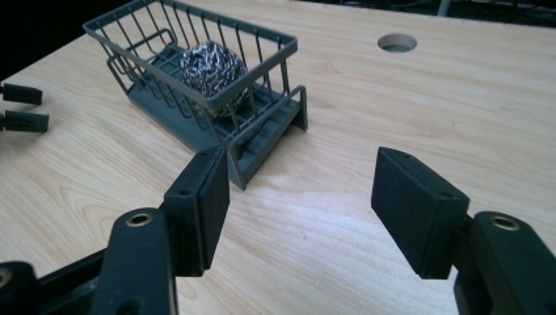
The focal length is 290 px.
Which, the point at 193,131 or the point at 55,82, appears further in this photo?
the point at 55,82

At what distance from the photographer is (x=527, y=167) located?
237mm

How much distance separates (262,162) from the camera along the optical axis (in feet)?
0.921

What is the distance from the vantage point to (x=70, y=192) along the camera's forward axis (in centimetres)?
29.2

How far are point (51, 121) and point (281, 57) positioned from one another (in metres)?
0.349

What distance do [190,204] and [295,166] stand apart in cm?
20.5

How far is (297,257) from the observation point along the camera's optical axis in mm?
217

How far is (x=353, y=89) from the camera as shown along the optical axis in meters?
0.329

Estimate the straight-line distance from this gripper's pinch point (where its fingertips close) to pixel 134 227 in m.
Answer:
0.064

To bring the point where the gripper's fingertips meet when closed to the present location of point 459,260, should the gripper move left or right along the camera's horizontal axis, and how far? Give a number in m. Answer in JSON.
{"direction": "right", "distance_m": 0.037}

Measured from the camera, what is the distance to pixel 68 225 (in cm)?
26.7

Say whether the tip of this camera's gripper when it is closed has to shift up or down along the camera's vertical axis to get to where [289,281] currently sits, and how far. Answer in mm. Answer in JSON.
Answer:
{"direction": "down", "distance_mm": 84}

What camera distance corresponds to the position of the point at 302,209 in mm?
242

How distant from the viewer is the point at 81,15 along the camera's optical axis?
66.4 cm

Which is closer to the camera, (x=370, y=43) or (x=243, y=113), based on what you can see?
(x=243, y=113)

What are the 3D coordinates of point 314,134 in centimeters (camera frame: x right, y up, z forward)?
(3.8, 2.3, 29.4)

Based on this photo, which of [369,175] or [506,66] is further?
[506,66]

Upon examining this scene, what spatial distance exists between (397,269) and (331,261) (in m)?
0.047

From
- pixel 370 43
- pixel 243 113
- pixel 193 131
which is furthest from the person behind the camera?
pixel 370 43

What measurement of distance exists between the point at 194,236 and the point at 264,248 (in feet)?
0.531

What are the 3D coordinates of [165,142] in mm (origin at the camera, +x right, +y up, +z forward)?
(-125, 17, 318)

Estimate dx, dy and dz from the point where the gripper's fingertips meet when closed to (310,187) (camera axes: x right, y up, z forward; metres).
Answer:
(0.020, -0.020, 0.143)

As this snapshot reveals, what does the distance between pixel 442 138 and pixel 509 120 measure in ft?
0.223

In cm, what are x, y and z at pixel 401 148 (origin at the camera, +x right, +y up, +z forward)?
(11.7, 0.8, 26.7)

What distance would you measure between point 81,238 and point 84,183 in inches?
2.65

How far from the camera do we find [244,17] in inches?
19.42

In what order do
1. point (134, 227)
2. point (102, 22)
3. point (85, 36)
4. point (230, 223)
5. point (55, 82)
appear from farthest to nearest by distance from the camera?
1. point (85, 36)
2. point (55, 82)
3. point (102, 22)
4. point (230, 223)
5. point (134, 227)
